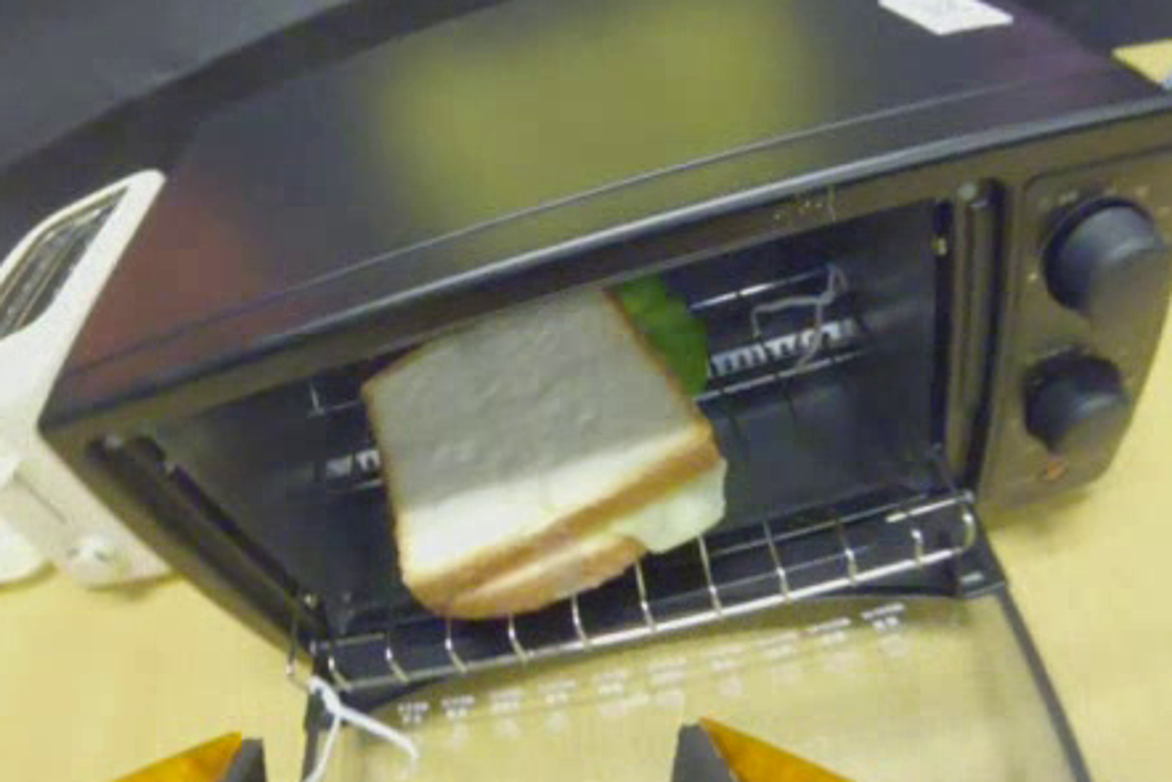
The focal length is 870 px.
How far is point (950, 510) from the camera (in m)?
0.239
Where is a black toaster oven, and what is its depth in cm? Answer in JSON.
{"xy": [764, 123], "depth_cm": 17.6}
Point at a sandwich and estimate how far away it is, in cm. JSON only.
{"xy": [552, 467], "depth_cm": 23.5}
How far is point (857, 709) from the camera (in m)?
0.244
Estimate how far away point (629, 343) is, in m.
0.256
